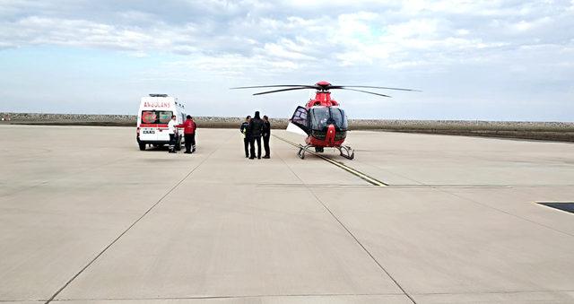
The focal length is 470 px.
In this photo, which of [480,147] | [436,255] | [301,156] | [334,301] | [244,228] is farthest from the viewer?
[480,147]

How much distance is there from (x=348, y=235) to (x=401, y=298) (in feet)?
7.51

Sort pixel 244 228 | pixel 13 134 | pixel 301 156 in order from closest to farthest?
pixel 244 228, pixel 301 156, pixel 13 134

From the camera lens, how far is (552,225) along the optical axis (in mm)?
7305

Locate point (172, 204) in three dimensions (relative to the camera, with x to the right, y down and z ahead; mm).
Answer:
(-2082, 947, 8586)

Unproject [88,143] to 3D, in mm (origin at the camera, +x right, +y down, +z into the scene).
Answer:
(-11453, -517, 27188)

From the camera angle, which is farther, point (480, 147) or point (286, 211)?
point (480, 147)

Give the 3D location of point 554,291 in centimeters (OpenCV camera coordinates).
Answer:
(251, 131, 443)

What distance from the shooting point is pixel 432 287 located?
451 centimetres

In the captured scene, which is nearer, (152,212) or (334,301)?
(334,301)

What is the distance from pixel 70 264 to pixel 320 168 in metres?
11.3

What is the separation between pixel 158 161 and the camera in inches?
660

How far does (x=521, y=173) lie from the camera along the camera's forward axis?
1487cm

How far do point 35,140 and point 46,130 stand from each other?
56.9ft

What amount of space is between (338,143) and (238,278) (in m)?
14.5

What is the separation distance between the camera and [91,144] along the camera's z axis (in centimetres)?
2567

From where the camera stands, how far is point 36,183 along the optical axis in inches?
429

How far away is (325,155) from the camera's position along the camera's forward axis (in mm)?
21469

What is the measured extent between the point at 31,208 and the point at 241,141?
85.2 ft

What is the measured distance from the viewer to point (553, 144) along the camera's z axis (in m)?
33.2

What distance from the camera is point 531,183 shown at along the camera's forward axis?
12.5 metres

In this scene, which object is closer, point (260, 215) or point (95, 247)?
point (95, 247)

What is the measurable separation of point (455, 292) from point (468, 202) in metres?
5.40
